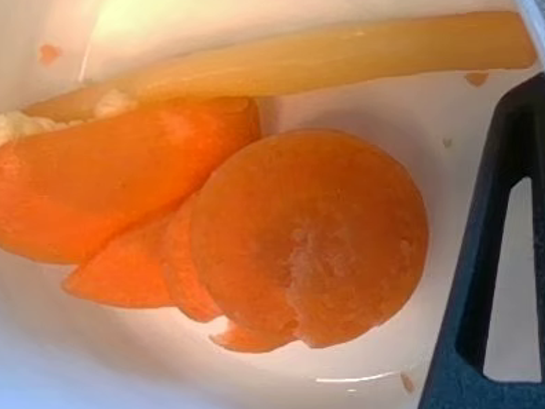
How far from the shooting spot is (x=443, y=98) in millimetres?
141

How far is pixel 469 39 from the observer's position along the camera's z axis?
0.416 ft

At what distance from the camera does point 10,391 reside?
6.13 inches

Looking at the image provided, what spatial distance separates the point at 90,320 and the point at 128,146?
1.49 inches

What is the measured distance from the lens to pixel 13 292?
0.16 meters

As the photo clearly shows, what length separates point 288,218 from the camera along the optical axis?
0.14m

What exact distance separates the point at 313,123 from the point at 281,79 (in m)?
0.01

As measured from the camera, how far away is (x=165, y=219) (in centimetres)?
14.9

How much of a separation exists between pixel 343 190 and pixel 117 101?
0.123 feet

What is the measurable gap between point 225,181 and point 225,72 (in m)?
0.02

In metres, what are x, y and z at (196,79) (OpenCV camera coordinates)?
(-0.011, -0.020, 0.145)

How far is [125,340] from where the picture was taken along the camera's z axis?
168 mm

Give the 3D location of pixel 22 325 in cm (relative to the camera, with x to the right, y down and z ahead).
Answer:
(-3.9, 1.9, 16.1)

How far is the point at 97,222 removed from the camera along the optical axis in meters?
0.15

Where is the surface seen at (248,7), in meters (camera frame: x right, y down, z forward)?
(-0.003, -0.032, 0.149)

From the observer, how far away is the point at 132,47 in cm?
15.9
